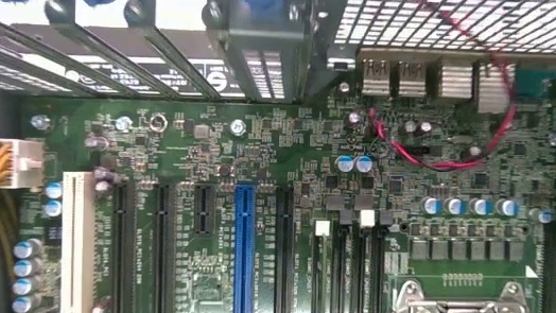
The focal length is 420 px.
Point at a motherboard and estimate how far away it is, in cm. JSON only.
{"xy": [193, 227], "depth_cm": 21.4}
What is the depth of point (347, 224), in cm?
20.1
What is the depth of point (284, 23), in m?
0.109
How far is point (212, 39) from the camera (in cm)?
11.7
